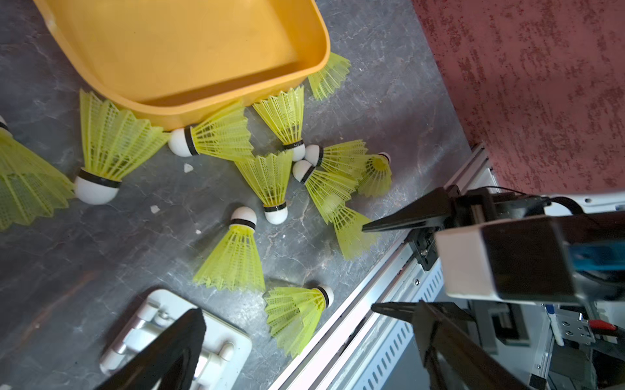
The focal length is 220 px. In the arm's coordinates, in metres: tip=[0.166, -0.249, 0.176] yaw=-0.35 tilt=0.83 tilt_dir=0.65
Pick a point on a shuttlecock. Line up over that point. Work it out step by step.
Shuttlecock: pixel (122, 140)
Spot straight below the gripper: (240, 278)
Error right in the picture ≈ -0.097 m
Error up in the picture ≈ 0.103 m
Picture right, in the arm's axes = (cos(yaw), sin(yaw)) = (cos(-0.35), sin(-0.35)) = (0.939, -0.343)
Picture up, in the arm's axes = (-sin(yaw), cos(yaw)) = (0.343, 0.939)
Move = error right * picture right + error up * picture up = -0.097 * (0.939, -0.343) + 0.103 * (0.343, 0.939) = (-0.056, 0.130) m
New position = tip + move = (0.166, -0.249) + (-0.056, 0.130) = (0.110, -0.119) m
Length of the move = sqrt((-0.056)^2 + 0.130^2) = 0.142 m
Lined up to begin with (within 0.02 m)? 0.142 >= 0.02, so no
